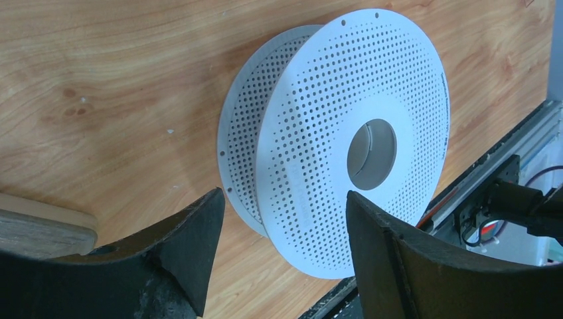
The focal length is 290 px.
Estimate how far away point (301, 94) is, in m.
0.167
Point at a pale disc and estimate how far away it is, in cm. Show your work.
Pixel: (257, 78)
Endpoints: (234, 208), (280, 33)
Size in pixels = sqrt((280 - 234)**2 + (208 - 33)**2) = 181 px
Physical size ~ 14.3 cm
Distance from the camera = focal length * physical size / size in pixels = 290 * 14.3 / 181 = 22.9 cm
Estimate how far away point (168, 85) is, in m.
0.189
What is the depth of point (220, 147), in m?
0.217
